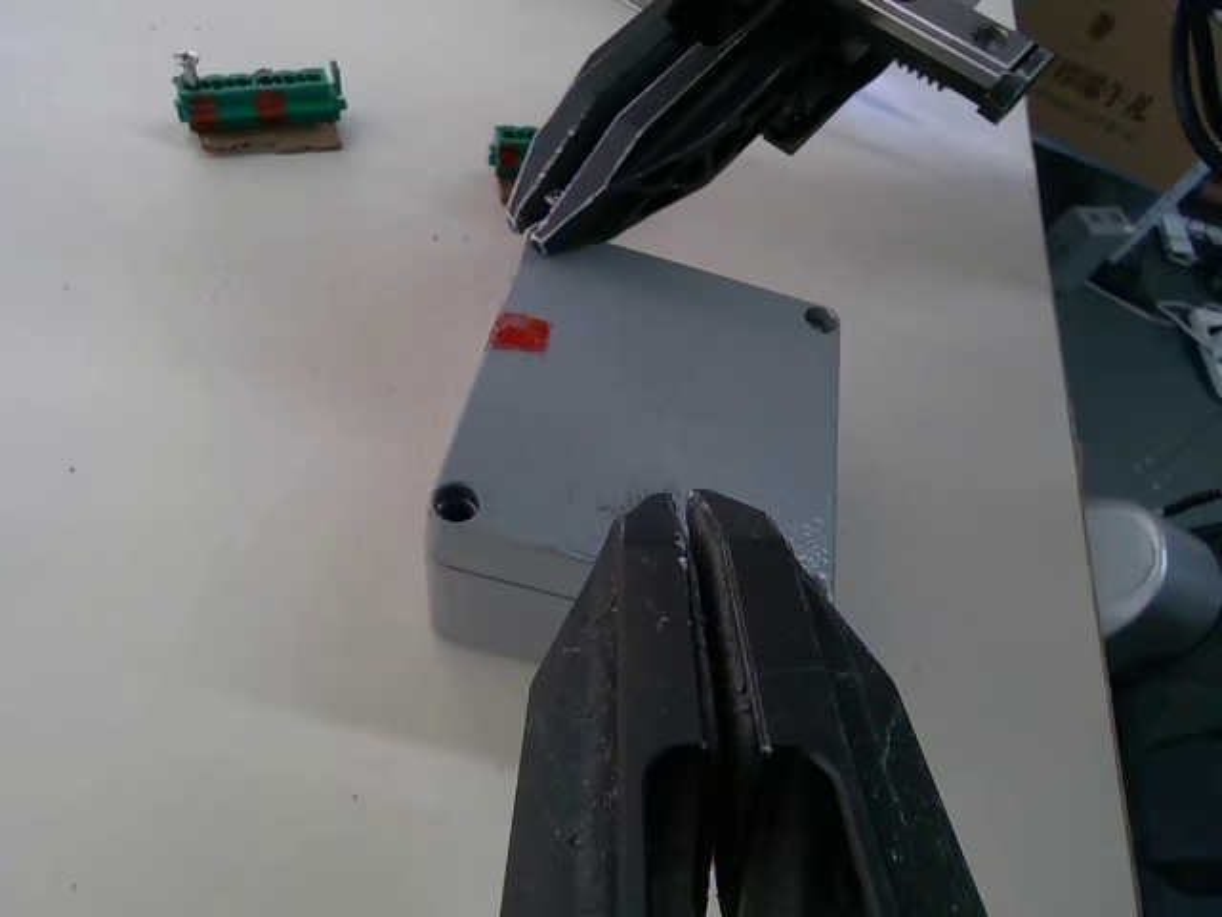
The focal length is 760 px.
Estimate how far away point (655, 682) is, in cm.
6.1
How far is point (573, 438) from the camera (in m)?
0.134
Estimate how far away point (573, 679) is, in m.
0.065
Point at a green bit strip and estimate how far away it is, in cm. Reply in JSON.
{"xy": [264, 102], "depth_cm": 22.6}
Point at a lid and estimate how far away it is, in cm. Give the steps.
Pixel: (659, 409)
Edge pixels: (463, 417), (835, 427)
Size in pixels = sqrt((835 - 463)^2 + (427 - 417)^2) = 372 px
Real size: about 7.2 cm
Distance from the camera = focal length * real size / size in pixels = 760 * 7.2 / 372 = 14.7 cm
